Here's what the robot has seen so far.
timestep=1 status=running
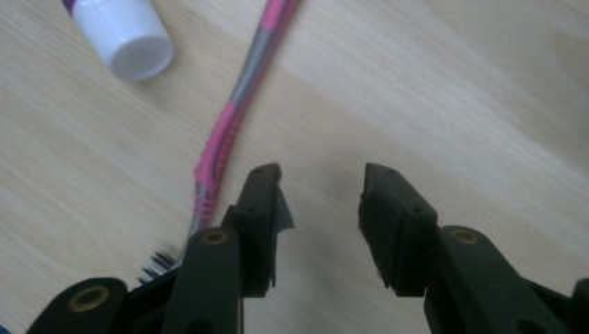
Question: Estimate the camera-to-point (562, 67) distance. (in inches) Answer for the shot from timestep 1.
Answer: 5 inches

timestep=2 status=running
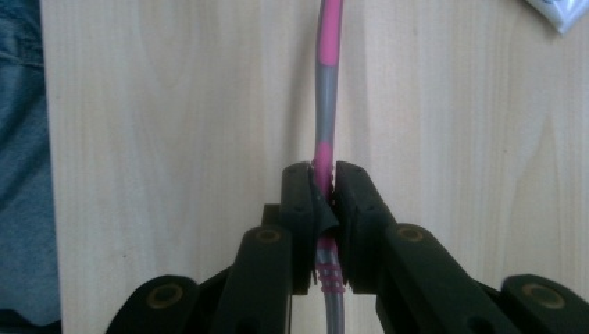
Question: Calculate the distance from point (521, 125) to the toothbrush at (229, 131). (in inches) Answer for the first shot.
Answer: 5 inches

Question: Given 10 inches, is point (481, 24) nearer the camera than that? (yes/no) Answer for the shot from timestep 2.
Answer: yes

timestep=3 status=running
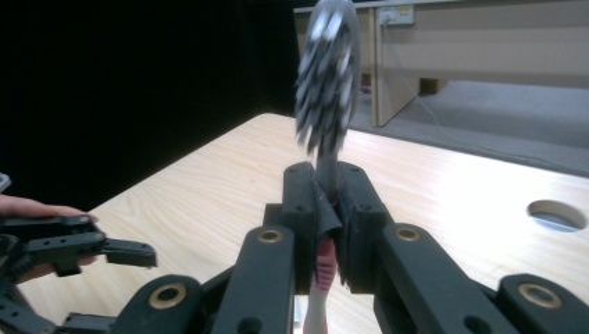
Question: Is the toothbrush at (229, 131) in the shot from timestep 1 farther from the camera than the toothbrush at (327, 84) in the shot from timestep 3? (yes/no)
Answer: yes

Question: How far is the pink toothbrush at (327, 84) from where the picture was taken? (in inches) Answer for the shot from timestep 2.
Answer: 4 inches

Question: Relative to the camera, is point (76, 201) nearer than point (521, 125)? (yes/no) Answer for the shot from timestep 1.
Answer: no

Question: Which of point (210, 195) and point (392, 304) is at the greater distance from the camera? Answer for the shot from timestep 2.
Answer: point (210, 195)

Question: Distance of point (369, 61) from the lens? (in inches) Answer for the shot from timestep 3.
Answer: 64 inches

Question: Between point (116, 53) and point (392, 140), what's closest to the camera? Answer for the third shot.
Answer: point (392, 140)

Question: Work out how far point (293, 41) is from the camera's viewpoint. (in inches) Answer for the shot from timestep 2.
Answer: 6 inches

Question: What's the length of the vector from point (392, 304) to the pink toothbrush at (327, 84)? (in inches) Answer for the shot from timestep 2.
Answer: 3 inches

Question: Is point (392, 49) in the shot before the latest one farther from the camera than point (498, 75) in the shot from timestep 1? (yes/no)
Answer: yes

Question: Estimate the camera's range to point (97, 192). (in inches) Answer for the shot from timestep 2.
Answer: 6 inches

